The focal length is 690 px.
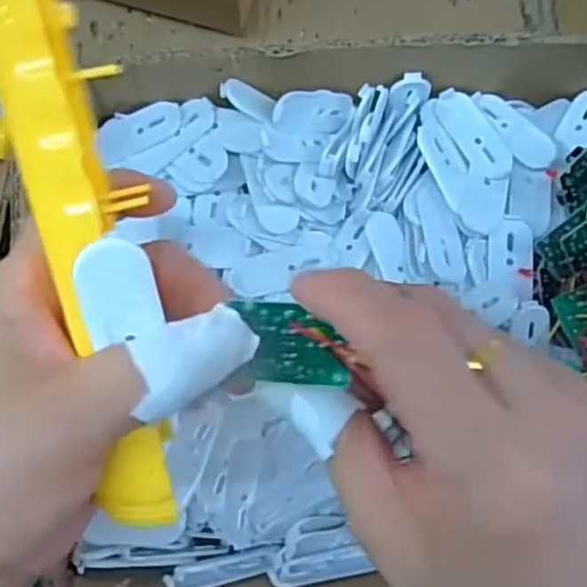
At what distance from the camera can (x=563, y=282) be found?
301mm

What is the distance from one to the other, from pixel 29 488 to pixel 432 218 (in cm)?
21.1

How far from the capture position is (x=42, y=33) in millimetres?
164

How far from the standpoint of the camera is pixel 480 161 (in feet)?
1.065

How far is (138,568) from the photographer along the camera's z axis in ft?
0.985

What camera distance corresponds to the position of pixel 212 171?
1.059 feet

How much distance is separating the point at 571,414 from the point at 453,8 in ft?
1.025

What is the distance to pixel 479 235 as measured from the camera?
1.034 feet

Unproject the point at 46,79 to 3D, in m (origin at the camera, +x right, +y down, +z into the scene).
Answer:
(-0.060, -0.052, 0.167)

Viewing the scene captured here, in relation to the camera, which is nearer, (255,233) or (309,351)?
(309,351)

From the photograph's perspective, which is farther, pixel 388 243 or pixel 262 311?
pixel 388 243

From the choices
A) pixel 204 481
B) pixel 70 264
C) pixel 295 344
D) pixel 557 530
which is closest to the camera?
pixel 557 530

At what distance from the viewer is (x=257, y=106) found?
0.314 meters

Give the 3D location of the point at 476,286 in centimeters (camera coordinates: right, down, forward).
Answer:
(8.3, -0.3, 31.3)

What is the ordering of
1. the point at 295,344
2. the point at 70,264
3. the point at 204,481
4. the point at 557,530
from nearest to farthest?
the point at 557,530
the point at 70,264
the point at 295,344
the point at 204,481

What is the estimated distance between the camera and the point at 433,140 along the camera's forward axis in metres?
0.324

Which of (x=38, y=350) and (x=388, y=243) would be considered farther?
(x=388, y=243)

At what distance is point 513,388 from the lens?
0.169 metres

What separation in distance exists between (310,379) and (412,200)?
0.143 metres

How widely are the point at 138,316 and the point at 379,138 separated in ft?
0.580

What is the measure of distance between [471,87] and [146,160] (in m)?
0.164

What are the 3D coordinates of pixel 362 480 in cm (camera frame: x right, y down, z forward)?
(1.9, 5.1, 19.4)

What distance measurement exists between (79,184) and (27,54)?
33mm
